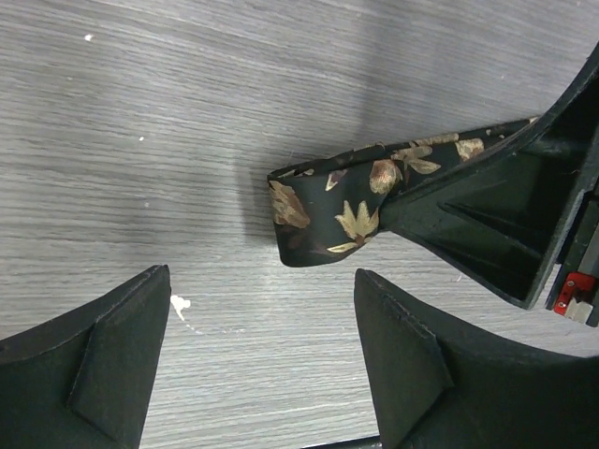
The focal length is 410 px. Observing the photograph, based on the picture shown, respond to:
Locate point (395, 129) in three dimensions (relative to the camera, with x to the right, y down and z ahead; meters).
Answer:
(0.055, -0.055, 0.237)

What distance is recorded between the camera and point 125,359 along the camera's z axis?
0.10 m

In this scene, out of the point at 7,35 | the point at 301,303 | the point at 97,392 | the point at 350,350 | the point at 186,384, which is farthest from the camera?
the point at 350,350

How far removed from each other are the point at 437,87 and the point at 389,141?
0.146 feet

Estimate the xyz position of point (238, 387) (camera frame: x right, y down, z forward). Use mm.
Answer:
(-35, 93, 227)

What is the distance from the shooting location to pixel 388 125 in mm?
235

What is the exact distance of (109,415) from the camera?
0.09m

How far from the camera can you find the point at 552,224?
15.8 cm

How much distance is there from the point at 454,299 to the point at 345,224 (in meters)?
0.14

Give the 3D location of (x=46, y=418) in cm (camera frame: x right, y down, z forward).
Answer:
(-4.1, 3.2, 6.2)

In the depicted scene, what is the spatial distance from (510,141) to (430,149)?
0.281 ft

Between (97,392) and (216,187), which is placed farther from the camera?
(216,187)

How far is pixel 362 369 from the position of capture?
0.873 feet

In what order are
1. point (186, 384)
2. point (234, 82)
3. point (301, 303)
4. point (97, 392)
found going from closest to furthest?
point (97, 392) < point (234, 82) < point (186, 384) < point (301, 303)

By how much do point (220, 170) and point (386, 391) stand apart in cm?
12.8

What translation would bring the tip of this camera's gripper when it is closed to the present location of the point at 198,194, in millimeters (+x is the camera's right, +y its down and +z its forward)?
(-35, -34, 45)

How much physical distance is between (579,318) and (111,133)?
196 millimetres

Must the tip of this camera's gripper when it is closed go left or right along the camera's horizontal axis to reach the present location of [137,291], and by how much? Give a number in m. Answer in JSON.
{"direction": "left", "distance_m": 0.031}

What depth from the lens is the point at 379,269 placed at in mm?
255

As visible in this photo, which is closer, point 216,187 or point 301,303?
point 216,187

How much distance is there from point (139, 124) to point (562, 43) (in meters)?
0.28

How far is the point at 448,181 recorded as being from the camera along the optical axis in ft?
0.59

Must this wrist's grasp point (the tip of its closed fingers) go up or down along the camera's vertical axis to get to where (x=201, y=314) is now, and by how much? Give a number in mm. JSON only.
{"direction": "down", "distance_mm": 28}

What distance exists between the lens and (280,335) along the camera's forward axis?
0.23 m

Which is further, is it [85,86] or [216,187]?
[216,187]

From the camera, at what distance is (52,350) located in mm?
67

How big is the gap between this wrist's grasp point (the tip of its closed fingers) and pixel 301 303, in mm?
91
